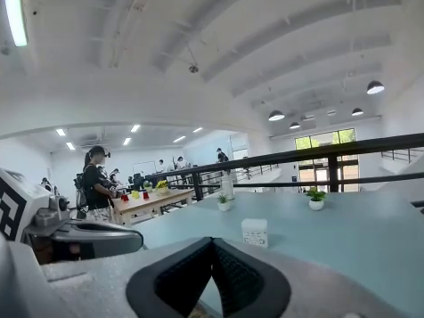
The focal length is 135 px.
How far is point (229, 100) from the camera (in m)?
4.81
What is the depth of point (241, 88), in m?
4.54
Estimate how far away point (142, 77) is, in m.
2.70
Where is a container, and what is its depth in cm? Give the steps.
Pixel: (254, 233)
Endpoints: (242, 233), (268, 233)
Size in the image = 268 − 242 = 26 px
Real size ≈ 7.1 cm
Depth = focal length × real size ÷ size in the image = 135 × 7.1 ÷ 26 = 36.9 cm
